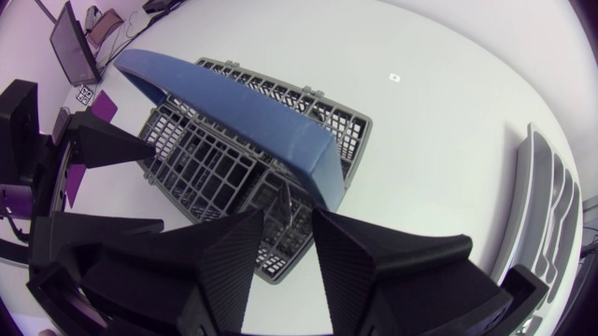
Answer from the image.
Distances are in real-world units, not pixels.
### Give an estimate of the distance between the point at x=271, y=122 and the point at x=192, y=26.
about 24.6 in

### Compute the depth of the point at x=239, y=9 in camera coordinates.
about 18.4 in

### Find the distance between the point at x=315, y=167 and the camera.
about 2.6 in

### The point at x=192, y=26 or the point at x=400, y=119, which one's closer?
the point at x=400, y=119

### The point at x=234, y=61: how much farther than the point at x=271, y=122?
about 12.4 in

### Work out how far the point at x=351, y=287 is from the camera's viewpoint.
about 2.0 in

